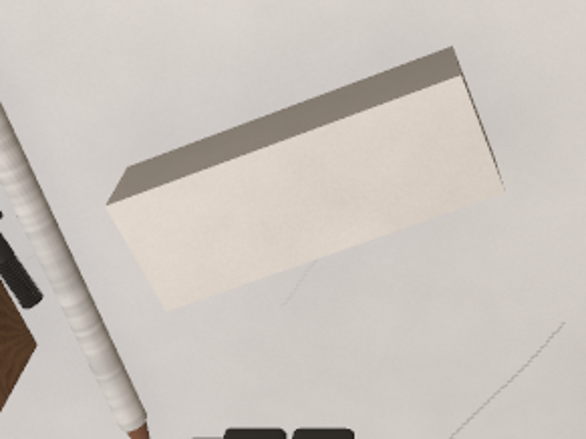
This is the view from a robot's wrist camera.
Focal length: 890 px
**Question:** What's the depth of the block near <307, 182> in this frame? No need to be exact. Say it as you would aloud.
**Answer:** Twenty-one centimetres.

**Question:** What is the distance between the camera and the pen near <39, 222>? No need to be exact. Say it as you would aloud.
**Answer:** Twenty-three centimetres.

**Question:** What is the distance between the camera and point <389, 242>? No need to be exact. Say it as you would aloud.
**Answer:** Twenty-four centimetres.

